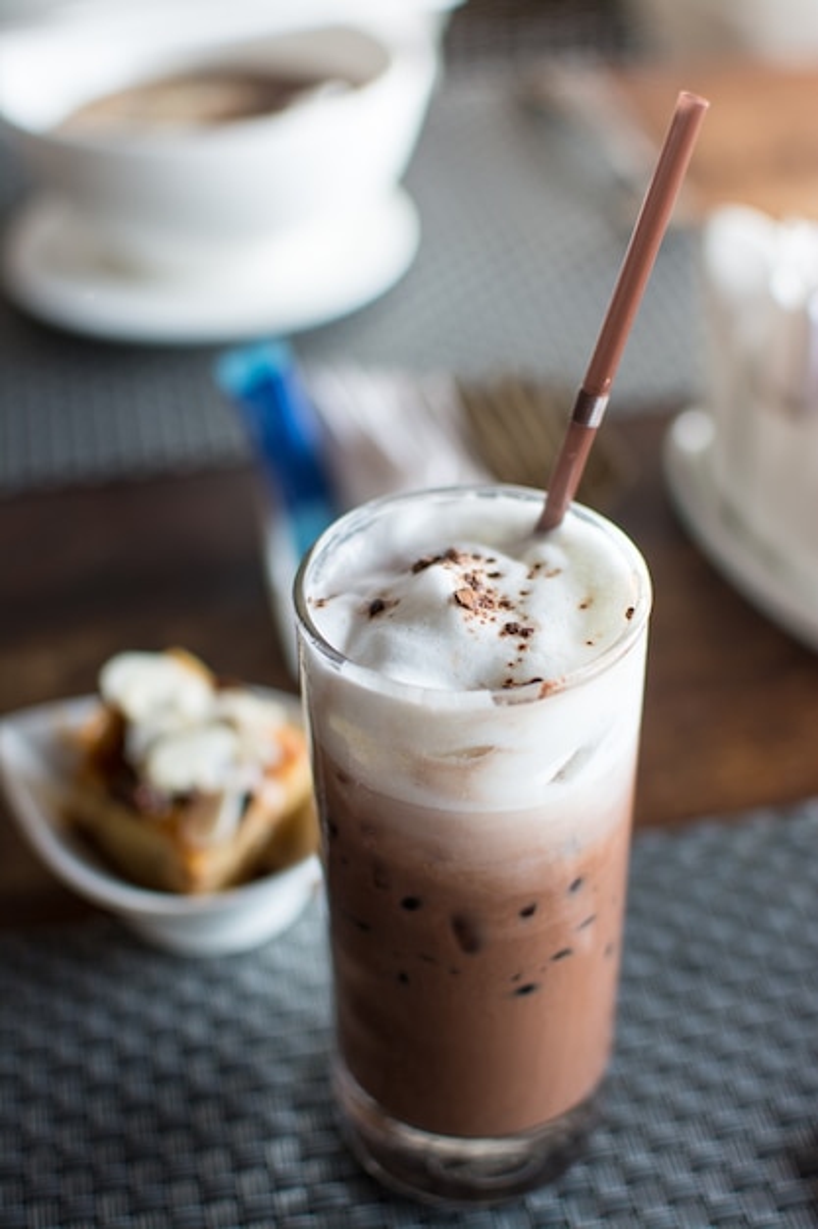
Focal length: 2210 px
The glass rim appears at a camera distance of 415 mm.
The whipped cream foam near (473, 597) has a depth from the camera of 435 mm.
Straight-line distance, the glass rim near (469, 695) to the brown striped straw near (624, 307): 80 mm.
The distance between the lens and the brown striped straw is 421 mm.
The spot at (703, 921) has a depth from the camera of 549 mm.
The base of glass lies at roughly 489 mm from the camera.
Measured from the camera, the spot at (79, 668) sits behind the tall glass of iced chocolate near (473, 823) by 206 mm.
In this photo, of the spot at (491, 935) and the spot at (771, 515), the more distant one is the spot at (771, 515).
